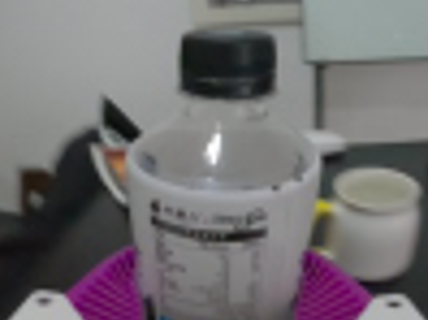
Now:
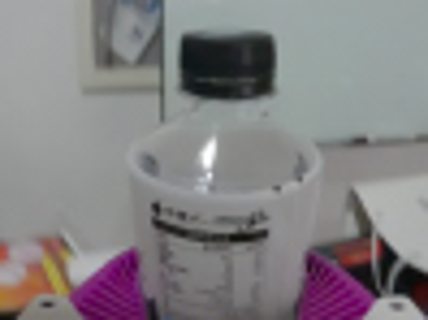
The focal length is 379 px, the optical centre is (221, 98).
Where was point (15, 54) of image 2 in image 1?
out of view
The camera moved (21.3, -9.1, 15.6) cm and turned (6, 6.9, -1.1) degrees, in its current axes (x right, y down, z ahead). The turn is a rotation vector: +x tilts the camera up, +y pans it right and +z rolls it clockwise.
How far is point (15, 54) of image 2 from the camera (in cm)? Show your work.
In image 1: out of view, so can't triangulate
Depth ~ 123.1 cm
